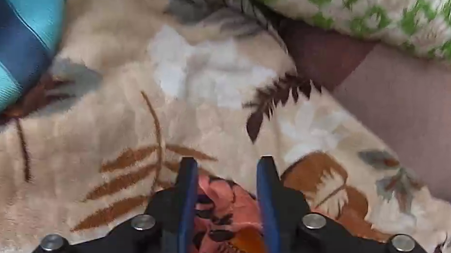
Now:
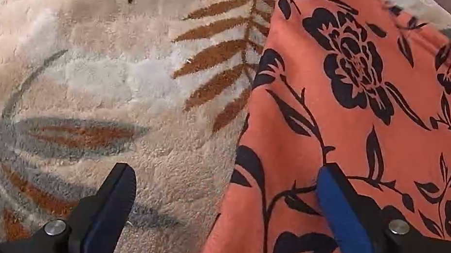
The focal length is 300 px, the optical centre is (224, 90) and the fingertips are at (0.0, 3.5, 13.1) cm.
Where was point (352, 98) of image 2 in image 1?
out of view
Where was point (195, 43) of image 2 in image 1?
[94, 232]
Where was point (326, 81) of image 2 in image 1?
out of view
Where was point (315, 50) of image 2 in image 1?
out of view
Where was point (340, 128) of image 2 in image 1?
out of view
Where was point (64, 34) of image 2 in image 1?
out of view
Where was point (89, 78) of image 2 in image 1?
out of view
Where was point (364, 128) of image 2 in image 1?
out of view
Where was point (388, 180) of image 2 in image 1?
out of view
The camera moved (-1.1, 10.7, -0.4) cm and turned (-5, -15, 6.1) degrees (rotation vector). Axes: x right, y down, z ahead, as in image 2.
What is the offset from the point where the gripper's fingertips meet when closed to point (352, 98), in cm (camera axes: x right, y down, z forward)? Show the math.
In image 1: out of view, so can't triangulate
Depth by eye ≈ 14.7 cm
Right of the camera ≈ 6.7 cm
Down from the camera ≈ 0.5 cm
From the fingertips = (right, down, depth) - fingertips = (6.7, 0.5, 14.7) - (0.0, 3.5, 13.1) = (6.7, -3.0, 1.6) cm
Would closing now pinch that exact spot? no
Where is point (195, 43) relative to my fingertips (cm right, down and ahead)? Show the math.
In image 1: (94, 232)
Lens distortion: too large to triangulate
Depth by eye ≈ 17.5 cm
Right of the camera = (x - centre x) * depth / focal length = (195 - 224) * 17.5 / 300 = -1.7 cm
Down from the camera = (y - centre y) * depth / focal length = (43 - 90) * 17.5 / 300 = -2.7 cm
From the fingertips = (right, down, depth) - fingertips = (-1.7, -2.7, 17.5) - (0.0, 3.5, 13.1) = (-1.7, -6.2, 4.4) cm
Would closing now pinch that exact spot? no
